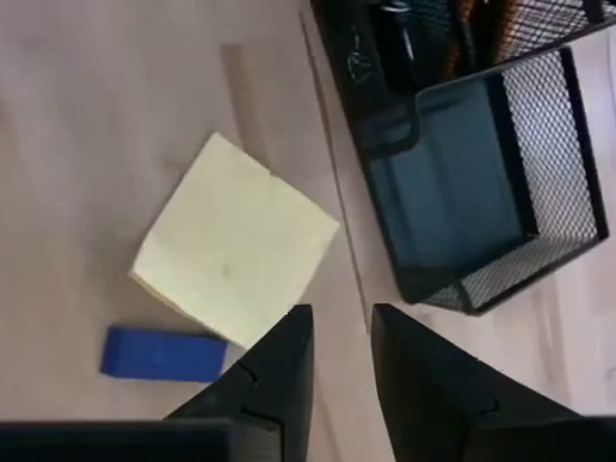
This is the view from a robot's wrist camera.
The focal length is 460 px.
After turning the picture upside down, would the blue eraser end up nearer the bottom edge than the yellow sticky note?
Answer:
No.
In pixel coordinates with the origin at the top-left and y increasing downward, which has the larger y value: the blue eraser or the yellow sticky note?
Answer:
The blue eraser.
